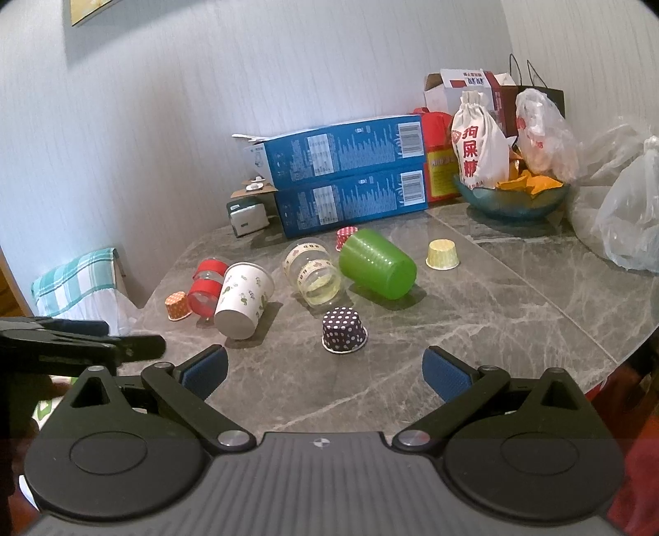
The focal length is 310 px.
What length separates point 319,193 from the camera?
1.931 feet

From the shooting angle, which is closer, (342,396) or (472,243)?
(342,396)

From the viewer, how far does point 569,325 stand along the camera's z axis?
0.834 ft

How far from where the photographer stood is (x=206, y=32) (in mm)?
589

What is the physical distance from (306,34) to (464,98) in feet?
1.550

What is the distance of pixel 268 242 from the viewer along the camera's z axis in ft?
2.104

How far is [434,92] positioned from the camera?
2.294 feet

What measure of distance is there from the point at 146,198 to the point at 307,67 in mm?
586

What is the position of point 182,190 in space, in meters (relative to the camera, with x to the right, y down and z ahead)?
(-0.412, -0.240, 0.781)

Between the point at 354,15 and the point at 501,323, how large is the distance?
2.775 ft

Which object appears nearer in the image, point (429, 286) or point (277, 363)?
point (277, 363)

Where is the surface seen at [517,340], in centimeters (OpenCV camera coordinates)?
(19.2, 6.6, 26.3)

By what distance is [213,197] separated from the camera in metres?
0.805

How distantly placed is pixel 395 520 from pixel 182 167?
89.6 cm

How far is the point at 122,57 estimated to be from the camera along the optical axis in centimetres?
56.1

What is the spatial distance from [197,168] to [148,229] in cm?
24.4

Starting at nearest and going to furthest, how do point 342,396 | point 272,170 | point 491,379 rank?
point 491,379 → point 342,396 → point 272,170

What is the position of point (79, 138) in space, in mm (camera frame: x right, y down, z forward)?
(-758, -417, 638)

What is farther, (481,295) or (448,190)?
(448,190)

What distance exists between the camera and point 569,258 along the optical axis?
13.81 inches

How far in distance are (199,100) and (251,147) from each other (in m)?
0.339

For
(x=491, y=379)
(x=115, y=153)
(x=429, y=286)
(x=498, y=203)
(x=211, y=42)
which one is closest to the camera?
(x=491, y=379)

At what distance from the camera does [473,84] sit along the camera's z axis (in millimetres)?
639
